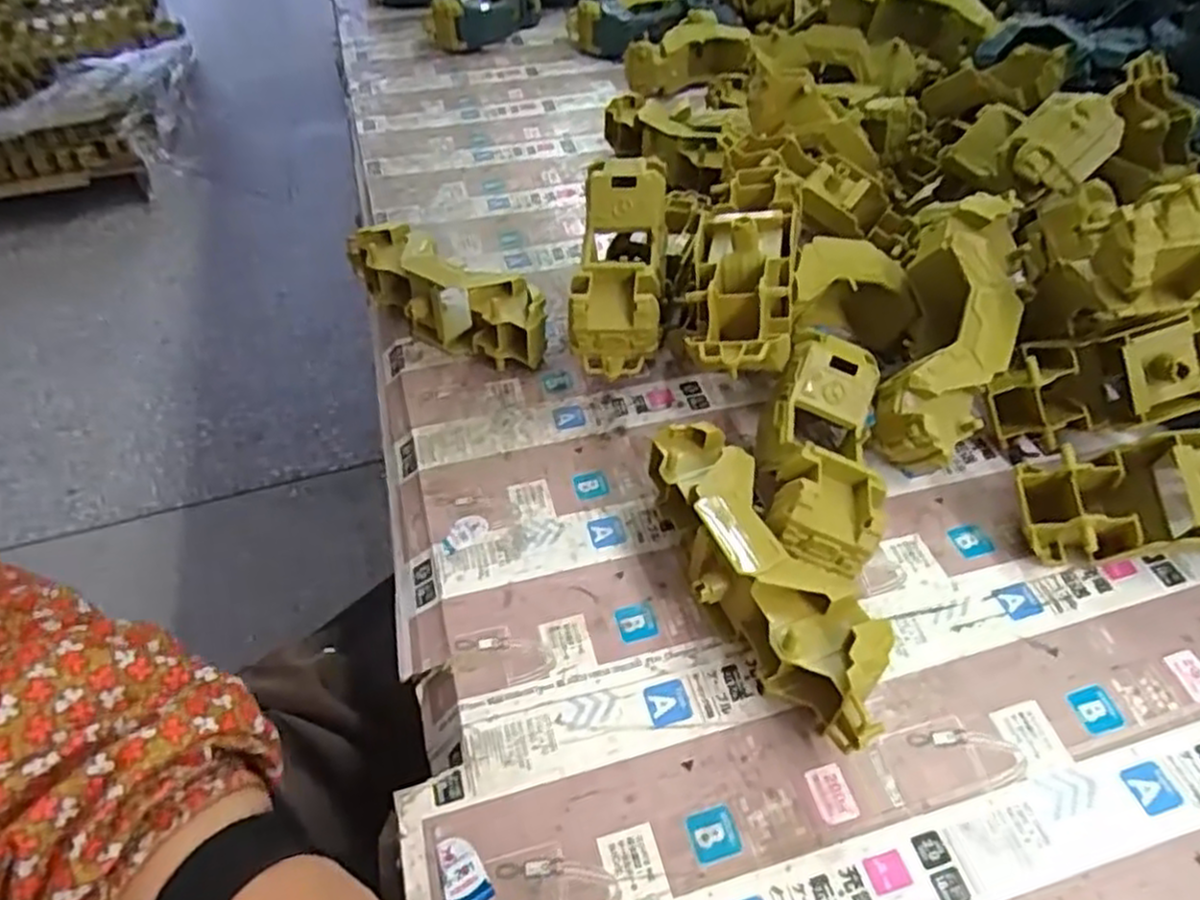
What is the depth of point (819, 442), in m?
0.394
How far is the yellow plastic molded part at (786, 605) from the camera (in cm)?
37.5
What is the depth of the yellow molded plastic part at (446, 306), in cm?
53.8
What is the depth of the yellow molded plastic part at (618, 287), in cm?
48.7
